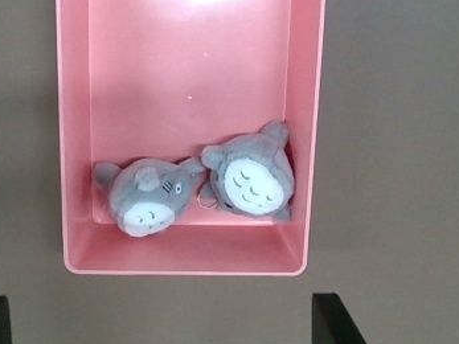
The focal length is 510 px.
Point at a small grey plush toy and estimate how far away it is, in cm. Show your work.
Position in the image: (251, 177)
Opposite edges: (248, 134), (248, 215)
Size in pixels = 215 - 134 = 81 px
Physical size: about 8.4 cm
Depth = focal length * physical size / size in pixels = 510 * 8.4 / 81 = 52.9 cm
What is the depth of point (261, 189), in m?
0.520
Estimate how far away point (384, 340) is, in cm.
64.0
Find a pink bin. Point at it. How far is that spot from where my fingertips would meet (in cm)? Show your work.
Where the fingertips would meet: pixel (160, 303), depth: about 16.4 cm
Pink bin: pixel (189, 36), depth: about 56.0 cm
Forward = object depth - fingertip depth = 56.0 - 16.4 = 39.6 cm
Right of the fingertips: about 0.5 cm
Down from the fingertips: about -14.8 cm
Distance = sqrt(forward^2 + right^2 + down^2) = sqrt(39.6^2 + 0.5^2 + (-14.8)^2) = 42.3 cm
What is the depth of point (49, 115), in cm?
57.6
